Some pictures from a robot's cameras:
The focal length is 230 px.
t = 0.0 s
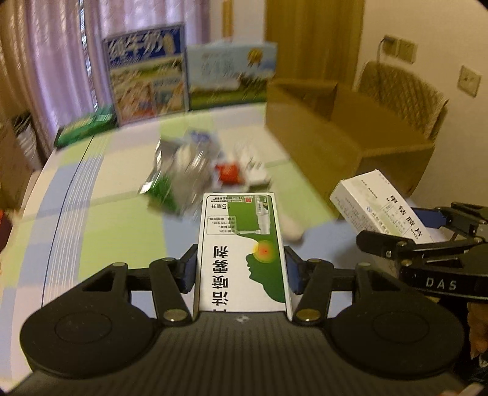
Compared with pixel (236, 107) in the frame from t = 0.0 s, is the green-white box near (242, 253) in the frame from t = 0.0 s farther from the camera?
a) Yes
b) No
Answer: b
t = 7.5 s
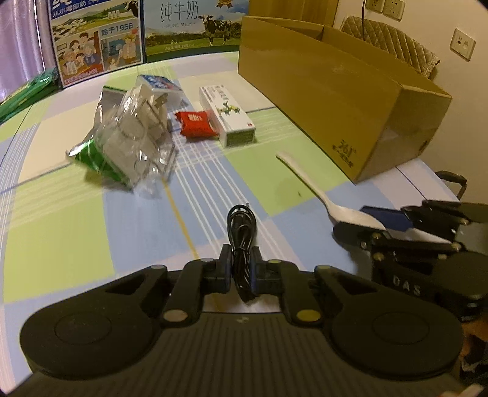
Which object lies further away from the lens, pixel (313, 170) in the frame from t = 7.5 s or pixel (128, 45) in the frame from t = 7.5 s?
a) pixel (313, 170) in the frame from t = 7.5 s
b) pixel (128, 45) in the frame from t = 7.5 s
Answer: b
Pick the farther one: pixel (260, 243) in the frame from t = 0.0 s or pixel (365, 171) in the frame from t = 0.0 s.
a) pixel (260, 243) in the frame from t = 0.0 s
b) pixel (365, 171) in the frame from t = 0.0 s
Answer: b
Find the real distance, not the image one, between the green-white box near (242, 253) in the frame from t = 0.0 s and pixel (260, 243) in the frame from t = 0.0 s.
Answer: 0.5 inches.
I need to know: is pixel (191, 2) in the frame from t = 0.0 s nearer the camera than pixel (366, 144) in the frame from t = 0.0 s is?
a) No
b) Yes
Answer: a
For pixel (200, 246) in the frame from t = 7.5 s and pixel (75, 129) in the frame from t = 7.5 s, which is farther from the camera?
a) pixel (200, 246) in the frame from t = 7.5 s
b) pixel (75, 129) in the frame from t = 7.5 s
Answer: b
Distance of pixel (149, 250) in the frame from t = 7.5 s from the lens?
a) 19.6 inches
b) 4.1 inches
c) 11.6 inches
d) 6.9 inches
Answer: d
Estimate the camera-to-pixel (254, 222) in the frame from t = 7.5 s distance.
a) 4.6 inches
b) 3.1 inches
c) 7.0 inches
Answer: c
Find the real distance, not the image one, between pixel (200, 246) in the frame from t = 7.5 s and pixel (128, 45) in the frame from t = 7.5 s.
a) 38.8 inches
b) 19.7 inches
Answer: b
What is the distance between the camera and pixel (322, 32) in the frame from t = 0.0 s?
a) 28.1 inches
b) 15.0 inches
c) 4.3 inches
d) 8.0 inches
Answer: a
